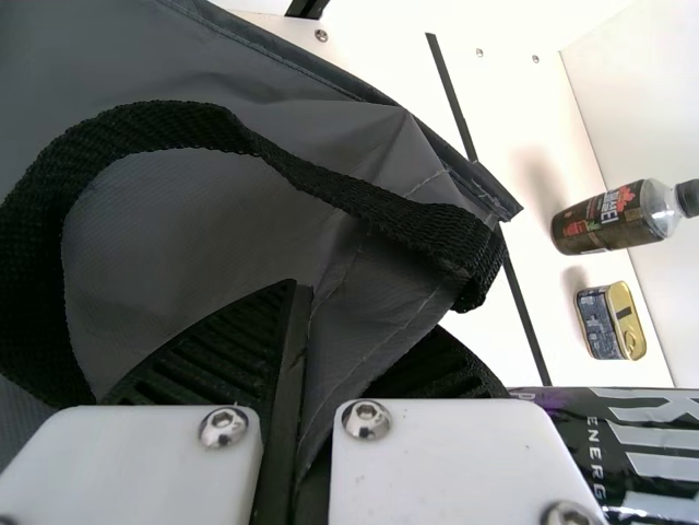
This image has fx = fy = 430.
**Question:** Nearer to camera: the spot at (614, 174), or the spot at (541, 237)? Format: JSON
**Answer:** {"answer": "spot at (541, 237)"}

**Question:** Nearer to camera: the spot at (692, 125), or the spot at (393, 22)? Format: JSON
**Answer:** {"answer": "spot at (393, 22)"}

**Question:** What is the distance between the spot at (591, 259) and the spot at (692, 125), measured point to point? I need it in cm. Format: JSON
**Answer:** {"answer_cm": 22.4}

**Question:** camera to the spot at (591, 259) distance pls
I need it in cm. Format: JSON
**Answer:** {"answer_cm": 60.5}

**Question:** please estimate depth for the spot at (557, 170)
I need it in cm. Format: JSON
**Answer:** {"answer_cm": 61.3}

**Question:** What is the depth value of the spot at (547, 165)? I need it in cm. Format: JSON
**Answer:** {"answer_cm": 60.1}

